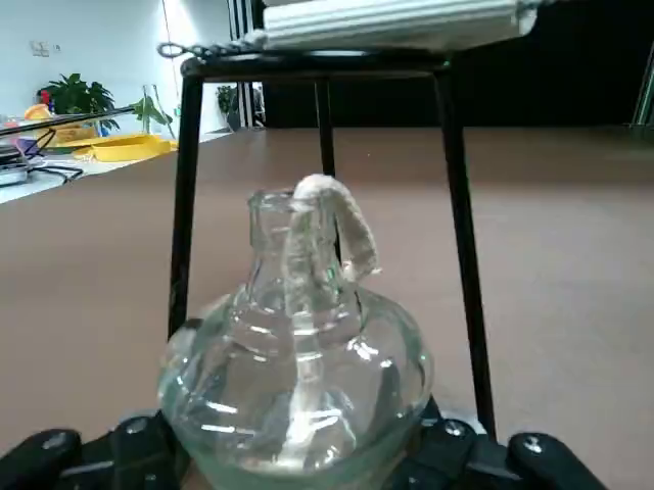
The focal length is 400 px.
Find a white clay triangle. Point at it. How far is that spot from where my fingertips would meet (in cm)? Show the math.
Where the fingertips would meet: pixel (307, 379), depth ≈ 15.6 cm
White clay triangle: pixel (387, 20), depth ≈ 8.8 cm
Ahead = object depth − fingertip depth = 8.8 − 15.6 = -6.8 cm
Right of the fingertips ≈ 2.2 cm
Down from the fingertips ≈ -10.2 cm
Straight-line distance = √(ahead² + right² + down²) = √((-6.8)² + 2.2² + (-10.2)²) = 12.5 cm
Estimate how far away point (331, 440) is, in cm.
9.4
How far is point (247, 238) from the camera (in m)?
0.345
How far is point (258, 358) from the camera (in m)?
0.104
